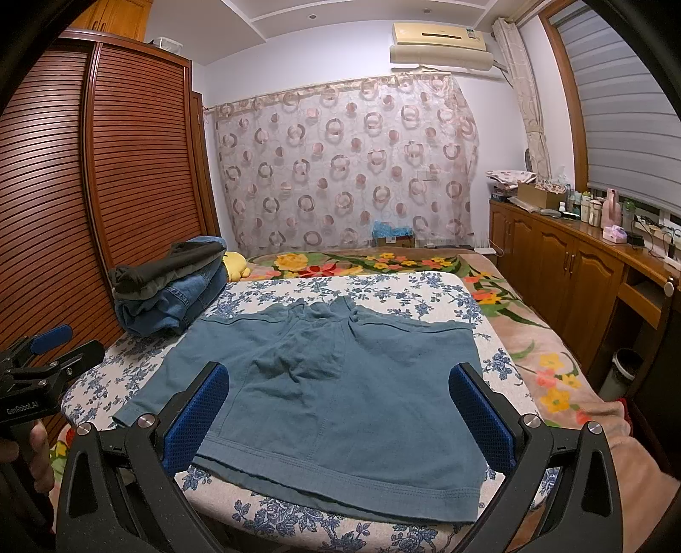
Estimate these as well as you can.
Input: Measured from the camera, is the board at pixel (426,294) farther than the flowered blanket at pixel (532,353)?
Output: No
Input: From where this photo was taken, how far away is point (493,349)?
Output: Approx. 0.25 m
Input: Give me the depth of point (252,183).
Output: Approx. 2.12 m
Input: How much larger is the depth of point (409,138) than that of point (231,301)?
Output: Approx. 1.35 m
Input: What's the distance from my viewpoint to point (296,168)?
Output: Approx. 2.03 m
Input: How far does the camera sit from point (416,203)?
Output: Approx. 2.00 m
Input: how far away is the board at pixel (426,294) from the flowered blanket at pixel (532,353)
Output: Approx. 0.45 m
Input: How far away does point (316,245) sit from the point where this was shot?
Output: Approx. 2.28 m
